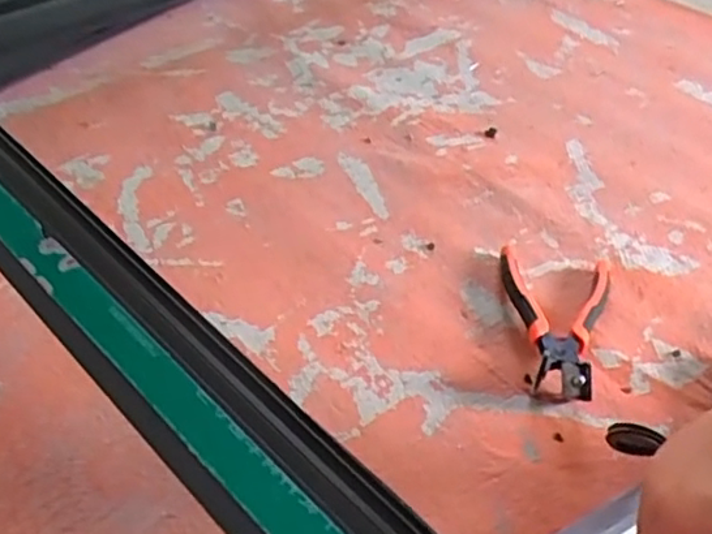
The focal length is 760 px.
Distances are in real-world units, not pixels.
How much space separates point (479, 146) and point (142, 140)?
1.184 feet

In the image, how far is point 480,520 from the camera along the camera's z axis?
494mm

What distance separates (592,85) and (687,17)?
0.794 feet

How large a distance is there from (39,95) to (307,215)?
0.382 metres

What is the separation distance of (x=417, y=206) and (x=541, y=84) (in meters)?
0.297

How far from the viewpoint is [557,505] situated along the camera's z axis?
1.648ft

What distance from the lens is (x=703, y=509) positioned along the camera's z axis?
27.1 centimetres

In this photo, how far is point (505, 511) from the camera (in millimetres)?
501

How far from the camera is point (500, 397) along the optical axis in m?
0.570

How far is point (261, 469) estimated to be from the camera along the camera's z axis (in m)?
0.310

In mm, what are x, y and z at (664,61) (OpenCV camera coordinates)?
(397, -265, 978)

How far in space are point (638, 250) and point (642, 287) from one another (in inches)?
1.89

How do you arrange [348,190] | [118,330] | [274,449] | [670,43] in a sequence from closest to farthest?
[274,449]
[118,330]
[348,190]
[670,43]

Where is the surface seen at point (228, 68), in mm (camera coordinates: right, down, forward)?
(-157, -246, 940)

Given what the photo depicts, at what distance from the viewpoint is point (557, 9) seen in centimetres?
107.4

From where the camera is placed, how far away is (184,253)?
67.3 centimetres

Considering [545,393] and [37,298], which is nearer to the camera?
[37,298]

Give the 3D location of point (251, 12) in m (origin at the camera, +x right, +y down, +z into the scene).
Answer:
(-0.141, -0.343, 1.020)

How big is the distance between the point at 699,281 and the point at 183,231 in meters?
0.467

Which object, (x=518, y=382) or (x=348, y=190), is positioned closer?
(x=518, y=382)

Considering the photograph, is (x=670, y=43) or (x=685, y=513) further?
(x=670, y=43)

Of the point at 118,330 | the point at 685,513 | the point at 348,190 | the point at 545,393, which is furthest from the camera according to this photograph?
the point at 348,190

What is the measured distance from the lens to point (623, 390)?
582 mm
